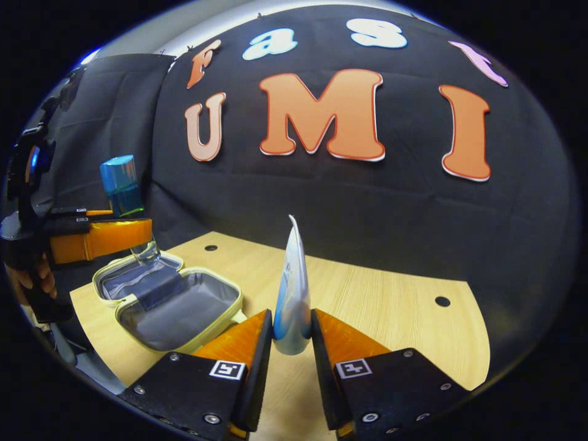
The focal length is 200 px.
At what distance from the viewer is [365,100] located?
418mm

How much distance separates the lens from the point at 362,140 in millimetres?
475

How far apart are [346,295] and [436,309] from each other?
273 mm

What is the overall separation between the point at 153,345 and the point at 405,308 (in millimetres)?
599

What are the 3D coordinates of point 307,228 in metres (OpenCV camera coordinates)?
(0.044, 0.029, 0.658)

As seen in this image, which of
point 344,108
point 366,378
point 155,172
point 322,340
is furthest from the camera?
point 155,172

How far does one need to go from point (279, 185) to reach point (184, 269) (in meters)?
0.397

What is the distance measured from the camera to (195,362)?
6.2 centimetres

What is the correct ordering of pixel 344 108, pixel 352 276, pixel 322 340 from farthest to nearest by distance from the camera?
pixel 352 276 → pixel 344 108 → pixel 322 340

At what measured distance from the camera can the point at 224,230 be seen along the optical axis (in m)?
0.808

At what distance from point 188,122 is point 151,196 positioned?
1.298 ft

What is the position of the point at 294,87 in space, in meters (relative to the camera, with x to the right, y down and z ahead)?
(0.009, -0.441, 0.470)

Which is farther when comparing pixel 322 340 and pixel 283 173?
pixel 283 173

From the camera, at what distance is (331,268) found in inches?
24.54

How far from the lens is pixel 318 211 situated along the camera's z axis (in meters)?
0.616

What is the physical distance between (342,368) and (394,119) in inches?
22.27

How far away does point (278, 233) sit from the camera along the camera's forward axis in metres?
0.719

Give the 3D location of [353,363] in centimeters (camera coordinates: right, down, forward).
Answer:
(2.9, 7.3, 6.7)

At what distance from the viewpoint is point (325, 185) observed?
0.574 meters

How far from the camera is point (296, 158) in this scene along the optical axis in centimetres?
57.0

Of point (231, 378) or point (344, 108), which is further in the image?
point (344, 108)

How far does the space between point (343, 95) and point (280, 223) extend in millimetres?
504

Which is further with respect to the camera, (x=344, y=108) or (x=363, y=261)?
(x=363, y=261)
